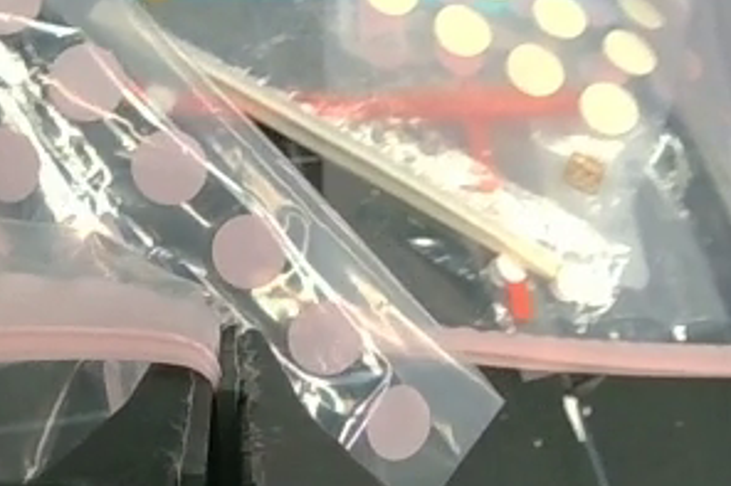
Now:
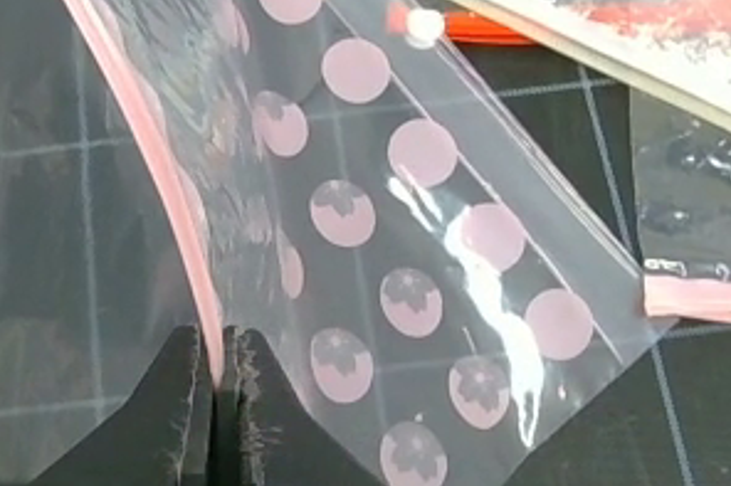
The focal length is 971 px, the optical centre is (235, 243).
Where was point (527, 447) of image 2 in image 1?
hidden
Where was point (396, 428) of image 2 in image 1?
hidden
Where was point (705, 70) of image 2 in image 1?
[385, 148]
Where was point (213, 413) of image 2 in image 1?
on the gripper
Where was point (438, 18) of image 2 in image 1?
[167, 90]
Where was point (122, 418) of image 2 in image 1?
on the gripper
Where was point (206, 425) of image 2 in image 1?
on the gripper
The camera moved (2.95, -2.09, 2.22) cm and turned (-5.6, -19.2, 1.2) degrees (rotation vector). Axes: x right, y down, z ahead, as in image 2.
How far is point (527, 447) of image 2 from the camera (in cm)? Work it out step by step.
In image 1: hidden, so can't triangulate
Estimated depth ≈ 34.6 cm
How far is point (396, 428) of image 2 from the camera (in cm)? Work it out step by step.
In image 1: hidden, so can't triangulate
Estimated depth ≈ 34.6 cm
